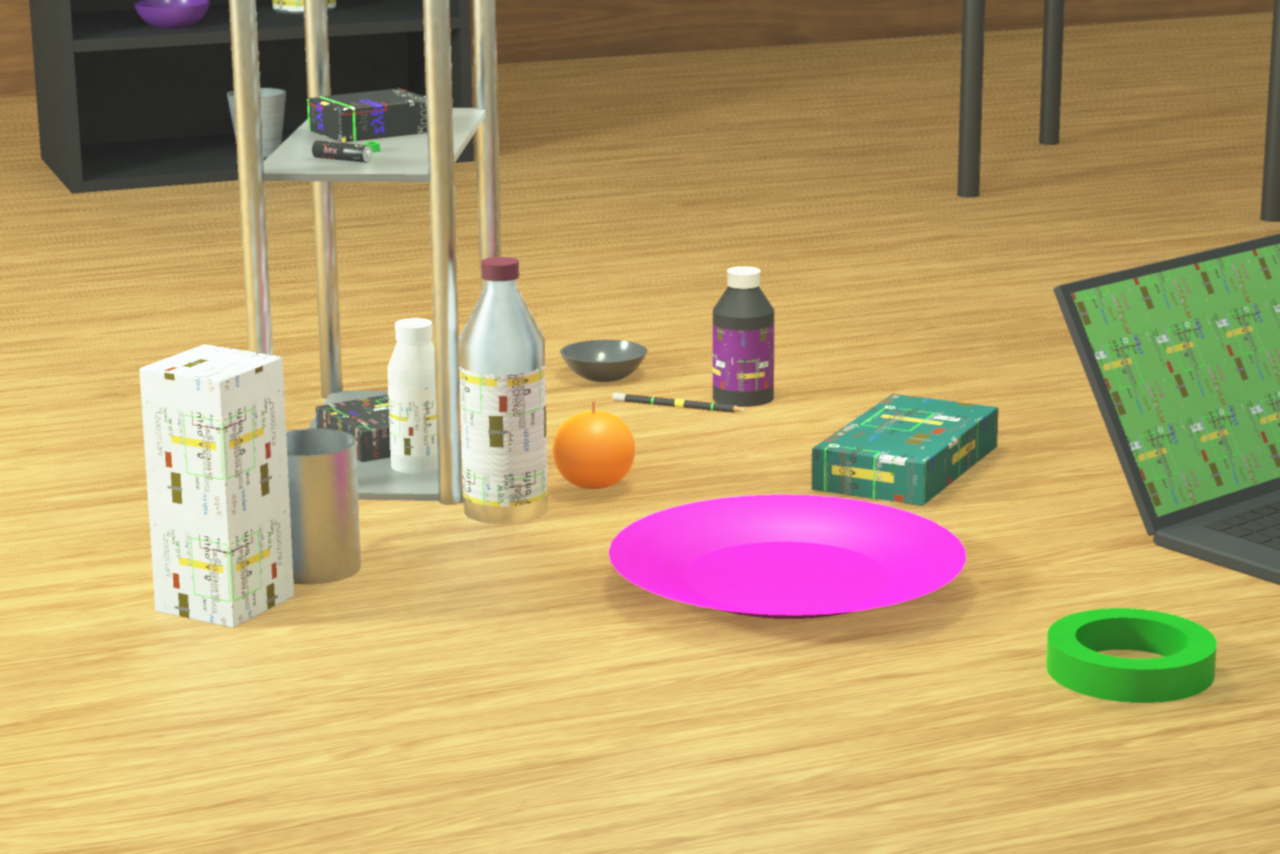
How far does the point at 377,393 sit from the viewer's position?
242.5 cm

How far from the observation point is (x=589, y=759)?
164.6 centimetres

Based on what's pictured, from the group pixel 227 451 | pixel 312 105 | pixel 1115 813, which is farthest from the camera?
pixel 312 105

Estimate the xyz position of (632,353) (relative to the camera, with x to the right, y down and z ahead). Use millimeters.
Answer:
(-7, -71, 2512)

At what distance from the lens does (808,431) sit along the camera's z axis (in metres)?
2.320

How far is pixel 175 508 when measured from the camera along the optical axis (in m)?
1.866

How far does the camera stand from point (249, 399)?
184.9cm

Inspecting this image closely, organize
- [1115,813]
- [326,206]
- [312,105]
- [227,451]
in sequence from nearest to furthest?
[1115,813] → [227,451] → [312,105] → [326,206]

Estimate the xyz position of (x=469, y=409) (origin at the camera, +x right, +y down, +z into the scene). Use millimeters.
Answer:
(-135, -14, 2068)

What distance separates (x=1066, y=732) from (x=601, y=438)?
579mm

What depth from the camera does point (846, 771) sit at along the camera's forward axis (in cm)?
162.6

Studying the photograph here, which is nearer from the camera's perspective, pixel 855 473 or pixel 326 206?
pixel 855 473

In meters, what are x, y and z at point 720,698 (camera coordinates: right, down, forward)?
(0.054, 0.181, 1.739)

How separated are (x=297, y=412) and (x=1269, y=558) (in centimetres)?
90.4

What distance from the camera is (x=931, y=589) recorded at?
6.125 ft

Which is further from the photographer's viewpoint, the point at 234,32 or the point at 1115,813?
the point at 234,32

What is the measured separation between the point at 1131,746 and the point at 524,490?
1.981ft

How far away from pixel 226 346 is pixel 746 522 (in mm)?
771

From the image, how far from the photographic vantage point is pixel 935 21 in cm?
459.3

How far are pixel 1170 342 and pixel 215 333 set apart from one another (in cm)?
103.0

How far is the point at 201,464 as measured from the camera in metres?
1.843

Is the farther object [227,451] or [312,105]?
[312,105]

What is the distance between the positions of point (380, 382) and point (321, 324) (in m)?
0.102
